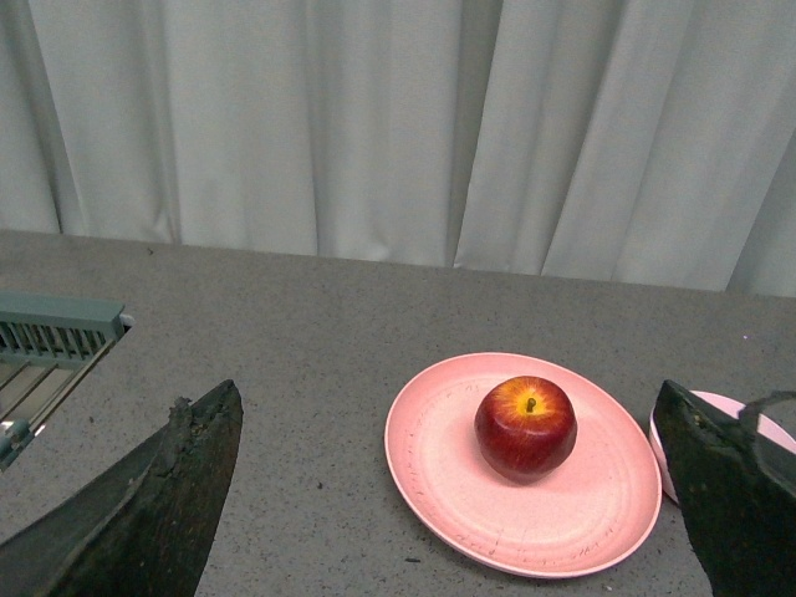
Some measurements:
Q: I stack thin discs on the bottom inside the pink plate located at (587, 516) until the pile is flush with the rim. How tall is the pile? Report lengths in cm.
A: 2.4
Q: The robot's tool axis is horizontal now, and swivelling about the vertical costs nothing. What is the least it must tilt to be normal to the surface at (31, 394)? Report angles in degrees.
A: 83
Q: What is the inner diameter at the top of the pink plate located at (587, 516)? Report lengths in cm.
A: 21.8
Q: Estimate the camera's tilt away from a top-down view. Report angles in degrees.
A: 57
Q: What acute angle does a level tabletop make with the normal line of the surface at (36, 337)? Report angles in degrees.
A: 0
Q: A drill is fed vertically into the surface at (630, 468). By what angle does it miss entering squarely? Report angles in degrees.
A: 37
